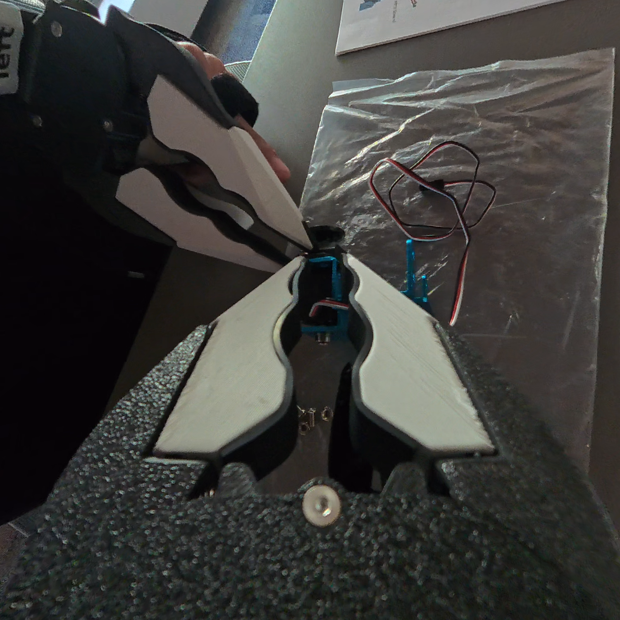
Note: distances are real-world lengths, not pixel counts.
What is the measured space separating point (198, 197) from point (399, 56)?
0.605 feet

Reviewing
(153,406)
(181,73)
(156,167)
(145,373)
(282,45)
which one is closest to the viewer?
(153,406)

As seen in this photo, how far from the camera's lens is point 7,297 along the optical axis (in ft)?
0.747

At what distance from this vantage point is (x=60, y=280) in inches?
9.78

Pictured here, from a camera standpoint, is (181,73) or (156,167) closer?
(181,73)

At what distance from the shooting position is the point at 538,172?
0.584 feet

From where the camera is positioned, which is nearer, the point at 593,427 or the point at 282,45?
the point at 593,427

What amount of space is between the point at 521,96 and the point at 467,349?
19.9 cm

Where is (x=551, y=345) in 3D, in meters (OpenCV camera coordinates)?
(0.118, 0.017, 0.157)

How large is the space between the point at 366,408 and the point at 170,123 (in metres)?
0.153

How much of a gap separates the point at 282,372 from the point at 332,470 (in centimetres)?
12.6

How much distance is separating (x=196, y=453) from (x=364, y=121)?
24.1 centimetres

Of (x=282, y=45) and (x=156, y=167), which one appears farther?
(x=282, y=45)

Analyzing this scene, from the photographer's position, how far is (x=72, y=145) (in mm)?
168

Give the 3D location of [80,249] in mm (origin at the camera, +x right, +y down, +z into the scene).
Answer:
(-169, -45, 254)

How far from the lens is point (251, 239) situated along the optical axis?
6.64 inches

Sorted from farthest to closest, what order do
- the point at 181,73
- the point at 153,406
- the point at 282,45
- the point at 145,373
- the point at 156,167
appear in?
1. the point at 282,45
2. the point at 145,373
3. the point at 156,167
4. the point at 181,73
5. the point at 153,406

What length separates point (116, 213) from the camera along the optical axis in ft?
0.589

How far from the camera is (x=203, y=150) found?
0.151m

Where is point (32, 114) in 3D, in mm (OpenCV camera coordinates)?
(-138, -97, 168)

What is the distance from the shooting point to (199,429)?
6.9 centimetres

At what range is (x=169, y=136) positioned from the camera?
0.154m

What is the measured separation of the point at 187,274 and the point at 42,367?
121mm
